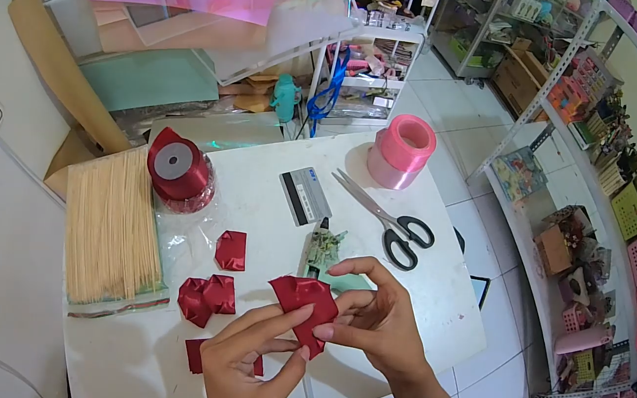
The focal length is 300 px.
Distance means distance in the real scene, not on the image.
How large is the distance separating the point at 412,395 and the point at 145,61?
1087 millimetres

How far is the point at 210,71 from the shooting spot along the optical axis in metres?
0.945

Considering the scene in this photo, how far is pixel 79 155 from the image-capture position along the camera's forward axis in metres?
0.874

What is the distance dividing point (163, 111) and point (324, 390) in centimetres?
127.0

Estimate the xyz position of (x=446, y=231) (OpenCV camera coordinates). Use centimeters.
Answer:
(19.7, 5.2, 43.5)

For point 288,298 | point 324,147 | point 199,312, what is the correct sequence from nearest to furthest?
point 288,298 < point 199,312 < point 324,147

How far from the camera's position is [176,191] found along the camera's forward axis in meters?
0.336

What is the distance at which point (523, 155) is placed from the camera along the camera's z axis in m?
1.203

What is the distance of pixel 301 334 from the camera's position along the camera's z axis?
8.27 inches

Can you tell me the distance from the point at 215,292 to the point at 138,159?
0.756ft

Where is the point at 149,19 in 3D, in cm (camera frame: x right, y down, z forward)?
(-48.2, -52.8, 67.0)

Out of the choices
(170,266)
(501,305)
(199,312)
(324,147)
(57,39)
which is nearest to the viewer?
(199,312)

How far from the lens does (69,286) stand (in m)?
0.287

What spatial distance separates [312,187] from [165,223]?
0.213 meters

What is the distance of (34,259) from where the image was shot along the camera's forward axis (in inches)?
28.71

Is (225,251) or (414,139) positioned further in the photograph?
(414,139)

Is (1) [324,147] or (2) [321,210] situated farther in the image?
(1) [324,147]

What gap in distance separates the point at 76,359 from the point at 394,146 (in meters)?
0.516

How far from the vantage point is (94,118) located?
0.818 meters

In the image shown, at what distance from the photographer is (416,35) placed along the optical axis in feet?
3.079

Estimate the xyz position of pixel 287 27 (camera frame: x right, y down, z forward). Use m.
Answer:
(-0.083, -0.527, 0.826)

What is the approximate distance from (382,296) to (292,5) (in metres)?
0.797

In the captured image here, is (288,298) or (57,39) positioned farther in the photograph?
(57,39)
